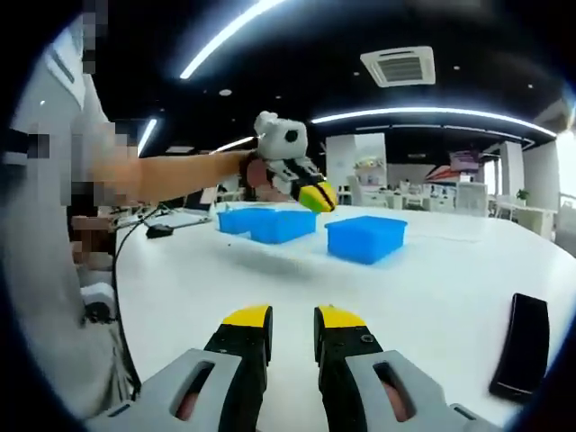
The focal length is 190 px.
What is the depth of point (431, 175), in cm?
407.3
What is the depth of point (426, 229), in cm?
50.6
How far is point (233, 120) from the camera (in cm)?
386.2
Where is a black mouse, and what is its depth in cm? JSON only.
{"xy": [158, 229], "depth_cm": 48.8}
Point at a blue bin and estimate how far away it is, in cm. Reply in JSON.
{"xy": [286, 225], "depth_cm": 44.9}
